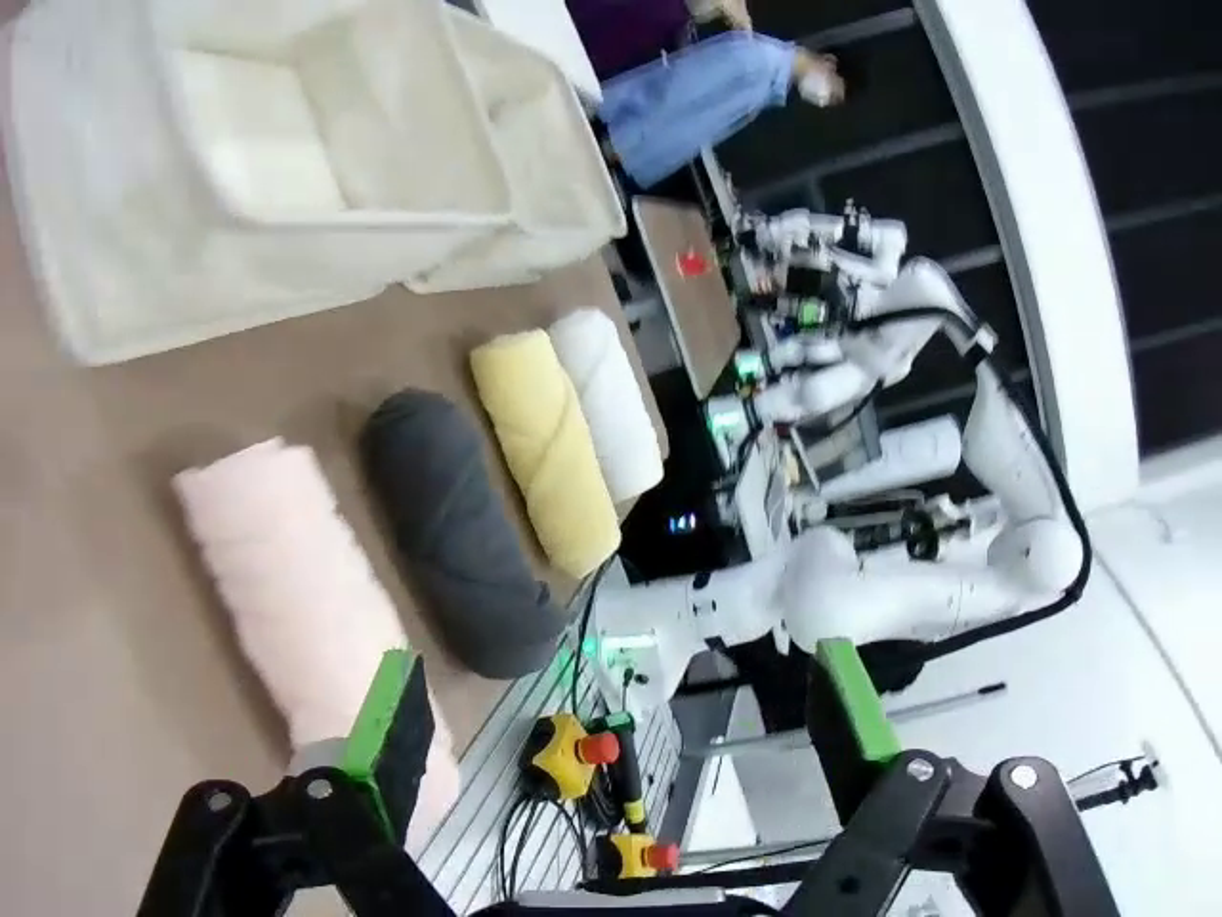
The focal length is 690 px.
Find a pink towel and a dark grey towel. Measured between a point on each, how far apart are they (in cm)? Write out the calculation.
Pink towel: pixel (316, 619), depth: about 29.7 cm
Dark grey towel: pixel (499, 619), depth: about 44.4 cm
Offset across the image: about 7.0 cm
Depth offset = 44.4 - 29.7 = 14.7 cm
Straight-line distance = sqrt(offset across the image^2 + depth offset^2) = sqrt(7.0^2 + 14.7^2) = 16.3 cm
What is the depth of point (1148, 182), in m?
2.948
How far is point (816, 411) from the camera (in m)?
1.955
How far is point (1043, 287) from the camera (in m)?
3.413
